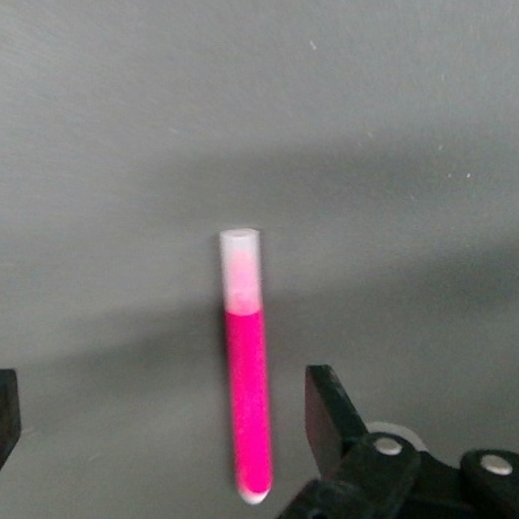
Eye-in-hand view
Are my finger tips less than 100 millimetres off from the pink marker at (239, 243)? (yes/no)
Yes
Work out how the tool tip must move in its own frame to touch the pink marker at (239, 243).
Right 30 millimetres, up 41 millimetres, forward 67 millimetres
